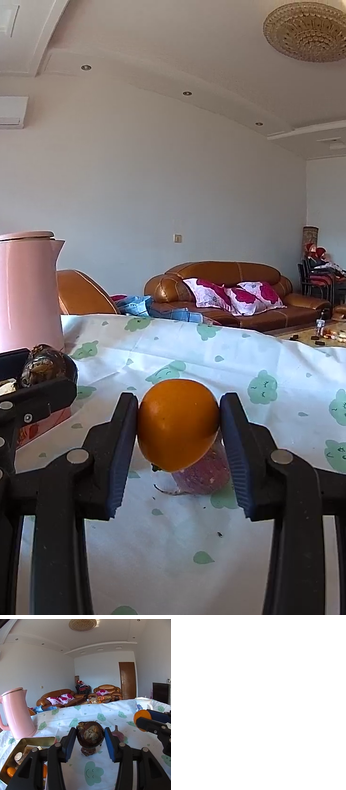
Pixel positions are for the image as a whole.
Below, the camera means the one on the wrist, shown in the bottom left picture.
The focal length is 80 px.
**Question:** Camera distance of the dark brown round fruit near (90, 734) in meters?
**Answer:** 0.10 m.

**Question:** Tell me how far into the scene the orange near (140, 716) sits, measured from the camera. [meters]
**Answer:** 0.11 m.

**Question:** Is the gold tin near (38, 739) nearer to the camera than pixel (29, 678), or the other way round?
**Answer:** The gold tin near (38, 739).

